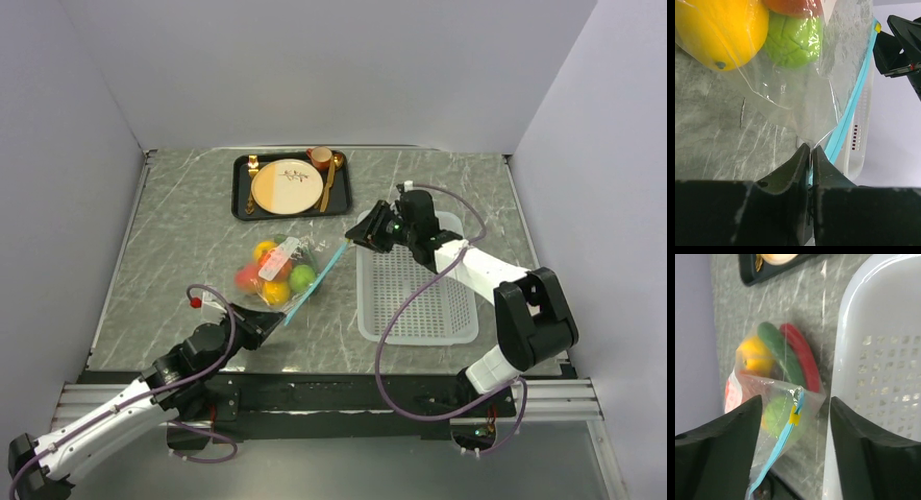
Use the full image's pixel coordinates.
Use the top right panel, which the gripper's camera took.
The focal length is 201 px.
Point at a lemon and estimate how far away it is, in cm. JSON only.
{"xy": [720, 28], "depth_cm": 12.5}
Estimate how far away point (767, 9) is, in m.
0.140
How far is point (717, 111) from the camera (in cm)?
19.6
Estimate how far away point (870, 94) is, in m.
0.565
